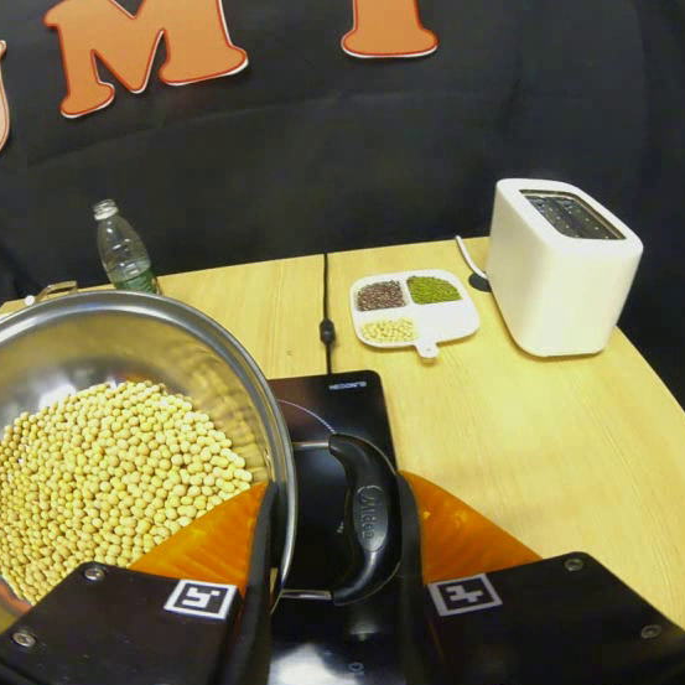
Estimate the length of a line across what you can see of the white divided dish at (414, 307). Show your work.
Real size ≈ 15.0 cm
Edges: (353, 323), (475, 307)
Size in pixels = √((475 − 353)² + (323 − 307)²) = 123 px
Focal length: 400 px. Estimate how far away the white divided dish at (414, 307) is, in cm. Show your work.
Depth = focal length × real size / size in pixels = 400 × 15.0 / 123 = 48.8 cm
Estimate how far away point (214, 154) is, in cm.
58.7
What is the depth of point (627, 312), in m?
0.665
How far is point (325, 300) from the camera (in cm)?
53.8
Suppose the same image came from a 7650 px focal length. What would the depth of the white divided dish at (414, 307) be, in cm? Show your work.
Depth = focal length × real size / size in pixels = 7650 × 15.0 / 123 = 932.9 cm
